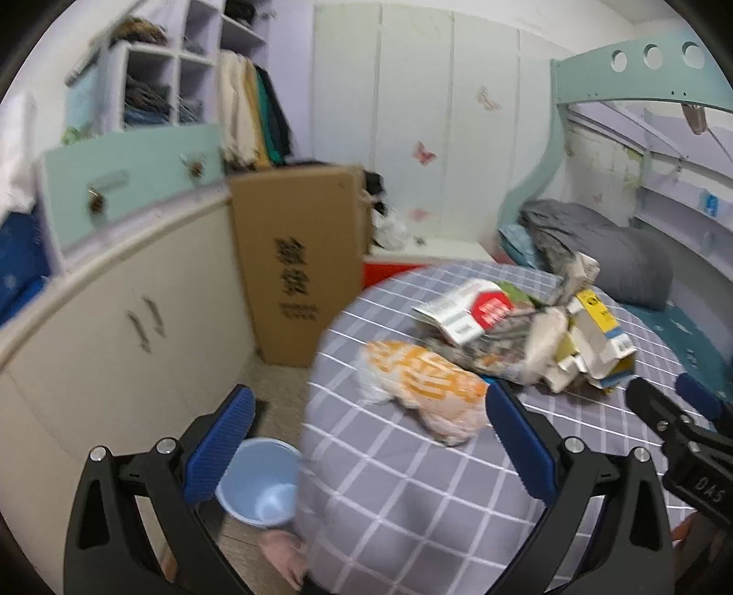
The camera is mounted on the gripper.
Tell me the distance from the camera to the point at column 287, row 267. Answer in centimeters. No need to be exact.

about 99 centimetres

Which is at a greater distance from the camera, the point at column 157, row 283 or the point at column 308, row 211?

the point at column 308, row 211

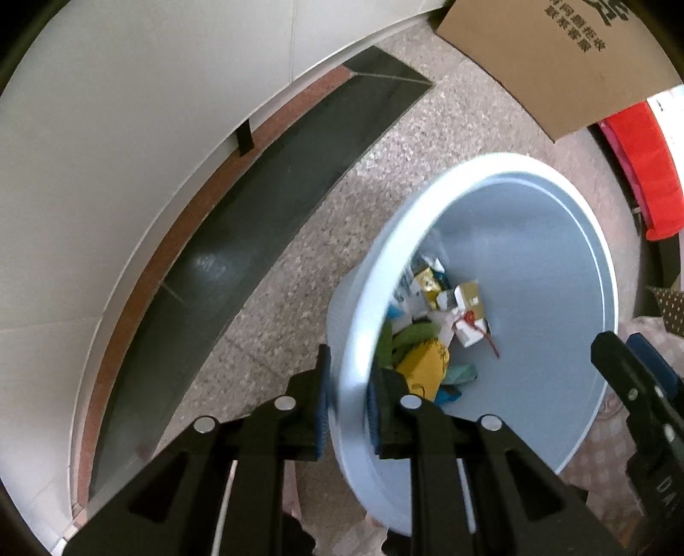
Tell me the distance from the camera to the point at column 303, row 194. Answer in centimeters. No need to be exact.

about 33 centimetres

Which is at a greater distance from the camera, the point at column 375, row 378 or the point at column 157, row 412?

the point at column 157, row 412

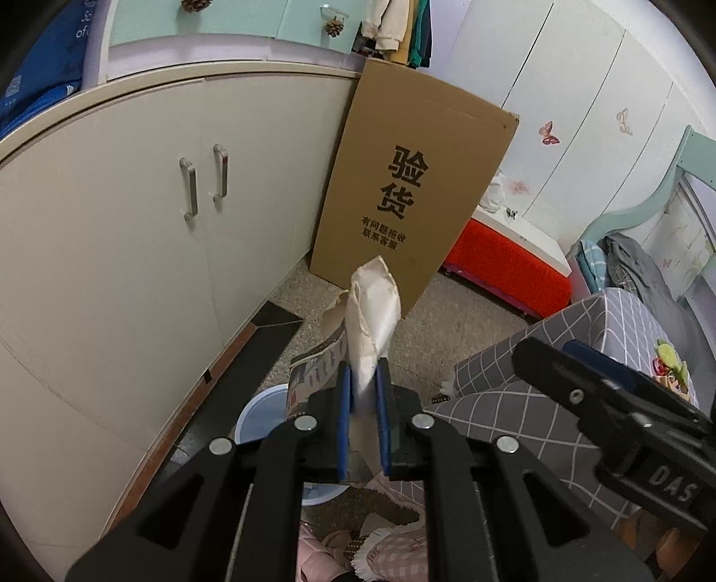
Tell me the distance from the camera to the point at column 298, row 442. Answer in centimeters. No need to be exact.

about 7 centimetres

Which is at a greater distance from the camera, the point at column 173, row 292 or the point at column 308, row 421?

the point at column 173, row 292

